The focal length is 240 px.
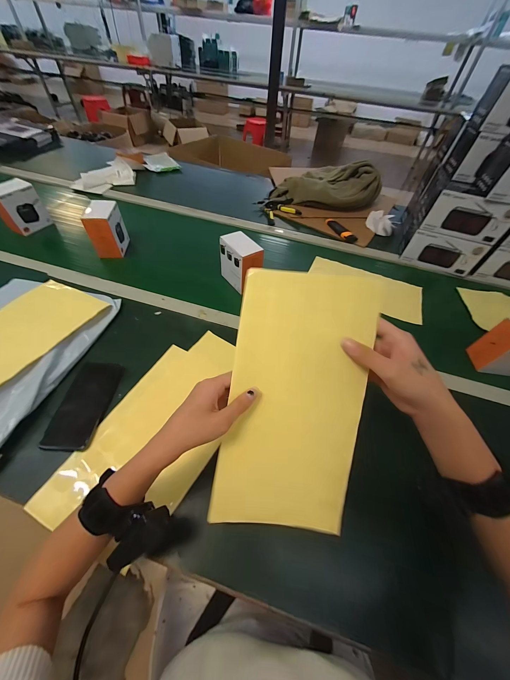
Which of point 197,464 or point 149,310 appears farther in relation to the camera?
point 149,310

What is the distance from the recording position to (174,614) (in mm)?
416

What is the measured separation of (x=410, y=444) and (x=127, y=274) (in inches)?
31.50

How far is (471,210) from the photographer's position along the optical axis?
63.9 centimetres

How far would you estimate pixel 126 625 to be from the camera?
902 millimetres

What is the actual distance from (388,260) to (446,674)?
852 millimetres

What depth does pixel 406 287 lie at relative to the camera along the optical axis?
67.4 centimetres

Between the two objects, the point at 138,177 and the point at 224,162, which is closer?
the point at 138,177

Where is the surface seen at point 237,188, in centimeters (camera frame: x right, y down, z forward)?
(-8.2, -72.8, 117.4)

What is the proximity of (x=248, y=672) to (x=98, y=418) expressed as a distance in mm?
363

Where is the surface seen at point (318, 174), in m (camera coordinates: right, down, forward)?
(0.260, -0.681, 1.004)

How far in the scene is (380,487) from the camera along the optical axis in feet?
1.243

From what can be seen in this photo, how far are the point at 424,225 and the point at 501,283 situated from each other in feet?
1.055

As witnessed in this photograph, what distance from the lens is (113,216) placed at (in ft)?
2.163

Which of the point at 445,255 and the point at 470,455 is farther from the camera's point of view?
the point at 445,255

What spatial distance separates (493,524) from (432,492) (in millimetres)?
85

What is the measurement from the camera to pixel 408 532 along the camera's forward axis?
342mm

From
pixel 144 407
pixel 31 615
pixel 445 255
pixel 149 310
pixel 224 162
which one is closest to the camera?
pixel 31 615

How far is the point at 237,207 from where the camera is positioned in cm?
110.9

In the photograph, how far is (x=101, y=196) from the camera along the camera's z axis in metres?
0.924

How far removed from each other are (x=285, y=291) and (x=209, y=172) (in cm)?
115.7

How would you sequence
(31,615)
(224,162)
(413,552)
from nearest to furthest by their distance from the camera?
(31,615) → (413,552) → (224,162)

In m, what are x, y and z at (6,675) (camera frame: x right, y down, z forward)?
(-0.190, 0.257, 0.187)
